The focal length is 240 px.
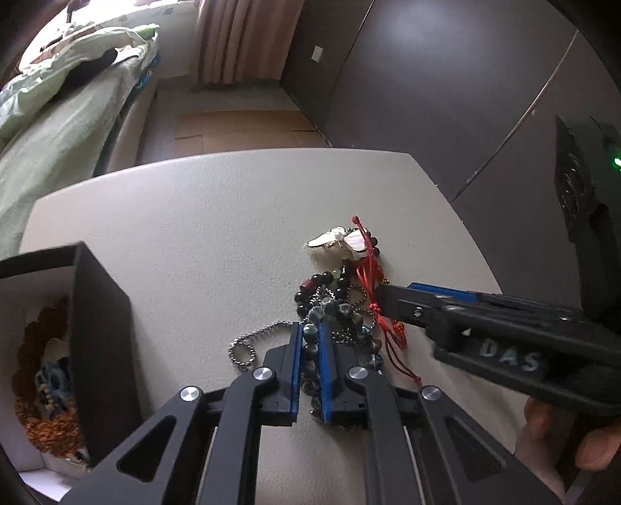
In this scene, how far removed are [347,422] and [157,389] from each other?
0.095 metres

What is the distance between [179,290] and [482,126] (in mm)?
675

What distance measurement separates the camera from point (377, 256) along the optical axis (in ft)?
0.564

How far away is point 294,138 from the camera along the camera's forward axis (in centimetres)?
98.1

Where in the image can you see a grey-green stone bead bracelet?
(310, 334)

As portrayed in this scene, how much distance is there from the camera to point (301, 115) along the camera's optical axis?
1.119m

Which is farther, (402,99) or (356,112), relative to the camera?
(356,112)

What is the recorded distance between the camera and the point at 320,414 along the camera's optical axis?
0.107 metres

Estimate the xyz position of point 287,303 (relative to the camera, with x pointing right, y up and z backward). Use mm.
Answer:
(-13, -22, -136)

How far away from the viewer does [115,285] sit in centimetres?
8.8

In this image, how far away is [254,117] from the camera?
100.3cm

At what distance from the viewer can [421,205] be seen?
0.221 m

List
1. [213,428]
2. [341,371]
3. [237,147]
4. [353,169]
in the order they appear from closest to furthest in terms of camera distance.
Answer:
1. [213,428]
2. [341,371]
3. [353,169]
4. [237,147]

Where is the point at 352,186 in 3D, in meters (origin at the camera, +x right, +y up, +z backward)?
(0.038, 0.071, -0.203)

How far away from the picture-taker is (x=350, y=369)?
3.08 inches

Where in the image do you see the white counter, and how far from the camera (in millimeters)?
(202, 233), 141 millimeters

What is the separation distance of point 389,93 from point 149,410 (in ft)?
3.015

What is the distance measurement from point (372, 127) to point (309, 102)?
0.519 m

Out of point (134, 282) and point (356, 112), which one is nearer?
point (134, 282)
